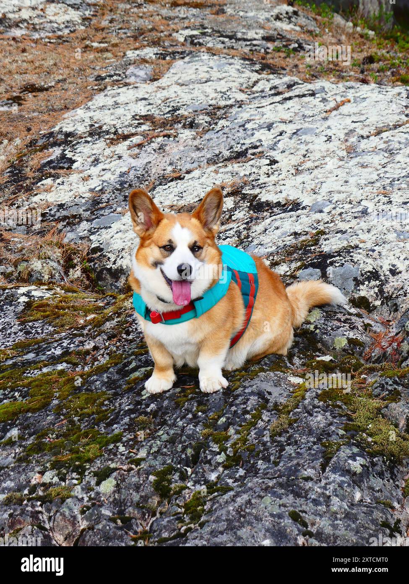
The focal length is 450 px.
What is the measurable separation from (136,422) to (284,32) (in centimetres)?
1027

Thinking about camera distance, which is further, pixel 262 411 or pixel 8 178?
pixel 8 178

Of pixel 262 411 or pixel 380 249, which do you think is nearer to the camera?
pixel 262 411

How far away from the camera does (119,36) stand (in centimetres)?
1033

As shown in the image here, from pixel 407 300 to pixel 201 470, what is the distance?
241 cm

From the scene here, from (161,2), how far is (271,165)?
8.31 metres

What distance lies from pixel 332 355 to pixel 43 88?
8.25 metres

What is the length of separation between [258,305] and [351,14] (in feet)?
40.2

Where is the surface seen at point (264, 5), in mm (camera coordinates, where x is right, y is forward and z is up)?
(1521, 11367, 7197)

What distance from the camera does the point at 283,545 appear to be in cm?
215

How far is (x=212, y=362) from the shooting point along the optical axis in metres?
3.42

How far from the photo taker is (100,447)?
112 inches

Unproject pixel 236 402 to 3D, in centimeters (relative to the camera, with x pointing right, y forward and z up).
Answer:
(22, 312, -76)

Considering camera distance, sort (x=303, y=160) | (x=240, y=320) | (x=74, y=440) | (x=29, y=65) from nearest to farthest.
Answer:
(x=74, y=440)
(x=240, y=320)
(x=303, y=160)
(x=29, y=65)

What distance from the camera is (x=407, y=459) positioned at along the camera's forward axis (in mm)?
2635

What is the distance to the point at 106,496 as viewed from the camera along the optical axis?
252cm

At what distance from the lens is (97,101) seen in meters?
8.11

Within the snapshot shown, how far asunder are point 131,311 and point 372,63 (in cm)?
847

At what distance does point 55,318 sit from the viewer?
4.48m

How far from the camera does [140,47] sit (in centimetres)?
973

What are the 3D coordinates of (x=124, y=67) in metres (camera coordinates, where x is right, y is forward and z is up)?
(-1.62, 9.16, 4.56)

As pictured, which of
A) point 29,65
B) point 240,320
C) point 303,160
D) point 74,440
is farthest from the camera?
point 29,65

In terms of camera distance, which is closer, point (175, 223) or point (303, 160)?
point (175, 223)
